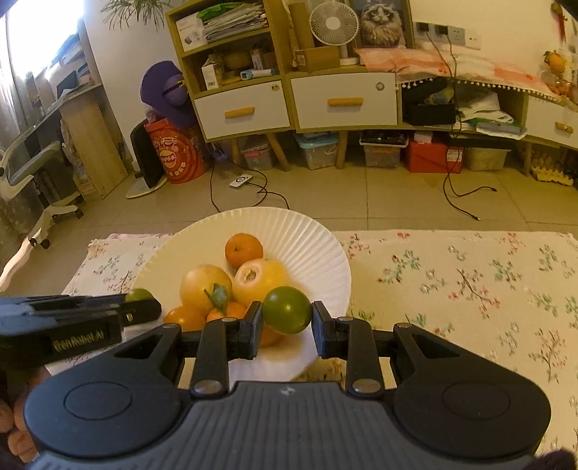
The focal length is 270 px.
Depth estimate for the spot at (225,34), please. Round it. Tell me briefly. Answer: Roughly 71 cm from the viewpoint.
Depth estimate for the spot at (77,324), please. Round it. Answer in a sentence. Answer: It's 11 cm away.
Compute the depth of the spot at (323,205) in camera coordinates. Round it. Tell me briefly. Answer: Looks like 89 cm.
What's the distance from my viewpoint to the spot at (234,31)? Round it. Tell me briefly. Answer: Close to 69 cm.
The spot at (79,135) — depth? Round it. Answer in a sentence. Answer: I'd say 116 cm.
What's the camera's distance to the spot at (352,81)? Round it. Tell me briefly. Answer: 76 cm or so.
